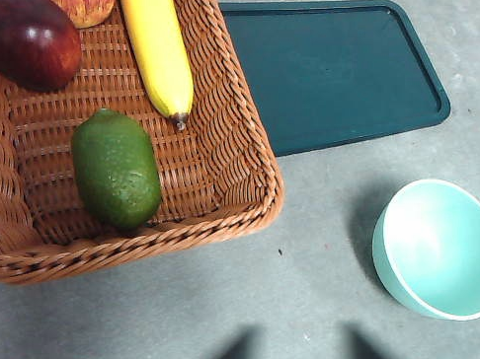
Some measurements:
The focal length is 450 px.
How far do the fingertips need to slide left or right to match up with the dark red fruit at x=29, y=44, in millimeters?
left by 176 mm
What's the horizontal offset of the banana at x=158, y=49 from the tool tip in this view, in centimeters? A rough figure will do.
left by 11 cm
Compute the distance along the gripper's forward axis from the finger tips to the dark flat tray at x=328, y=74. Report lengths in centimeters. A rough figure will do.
37 cm
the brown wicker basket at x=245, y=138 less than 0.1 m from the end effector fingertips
no
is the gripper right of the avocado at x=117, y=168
yes
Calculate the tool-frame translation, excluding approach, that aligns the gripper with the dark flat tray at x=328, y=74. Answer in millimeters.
right by 26 mm / up by 57 mm
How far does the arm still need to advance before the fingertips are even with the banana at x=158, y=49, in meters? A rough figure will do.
0.26 m
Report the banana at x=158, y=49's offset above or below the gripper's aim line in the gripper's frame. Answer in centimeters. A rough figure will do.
up by 8 cm
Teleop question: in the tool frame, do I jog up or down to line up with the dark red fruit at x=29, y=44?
up
